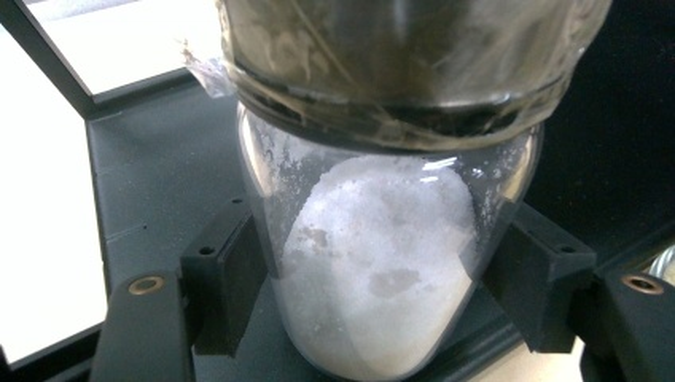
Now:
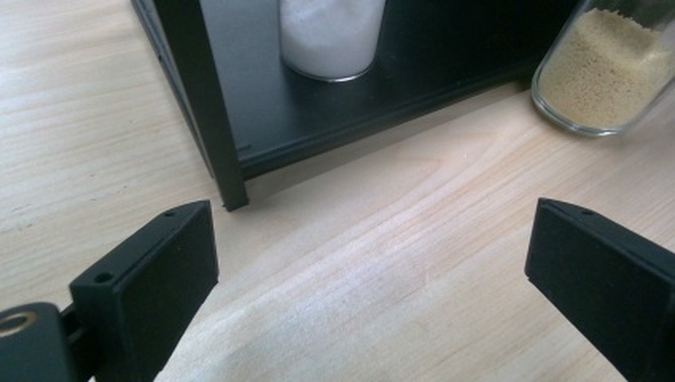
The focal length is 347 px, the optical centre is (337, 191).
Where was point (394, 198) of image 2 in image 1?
out of view
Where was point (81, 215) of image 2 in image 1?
out of view
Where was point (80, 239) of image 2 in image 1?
out of view
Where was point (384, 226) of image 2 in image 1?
out of view
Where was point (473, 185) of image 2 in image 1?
out of view
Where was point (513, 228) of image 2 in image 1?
out of view
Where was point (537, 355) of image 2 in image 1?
out of view
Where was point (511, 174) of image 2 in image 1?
out of view
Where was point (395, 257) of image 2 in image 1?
out of view
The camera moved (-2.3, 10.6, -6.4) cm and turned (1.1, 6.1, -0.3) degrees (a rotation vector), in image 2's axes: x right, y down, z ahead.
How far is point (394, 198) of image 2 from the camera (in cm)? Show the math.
Same point in image 1: out of view, so can't triangulate
Estimated depth ≈ 17.4 cm
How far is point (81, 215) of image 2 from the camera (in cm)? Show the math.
Same point in image 1: out of view, so can't triangulate
Estimated depth ≈ 15.5 cm
